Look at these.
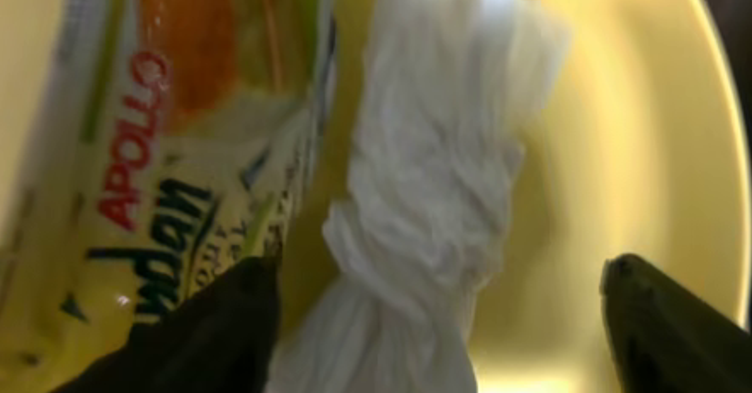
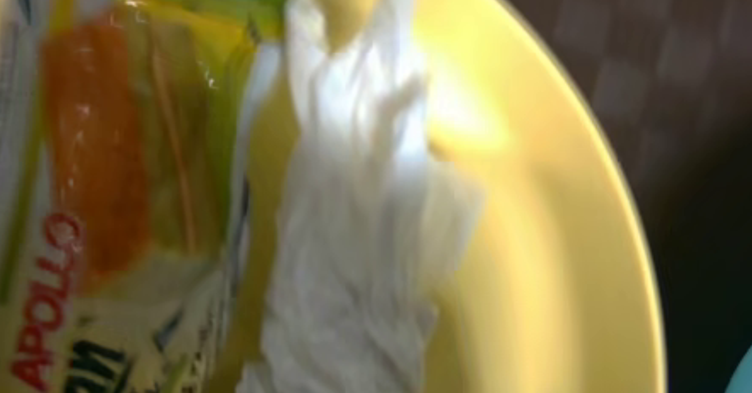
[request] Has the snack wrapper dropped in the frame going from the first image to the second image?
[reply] Yes.
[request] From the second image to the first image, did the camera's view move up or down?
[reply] Down.
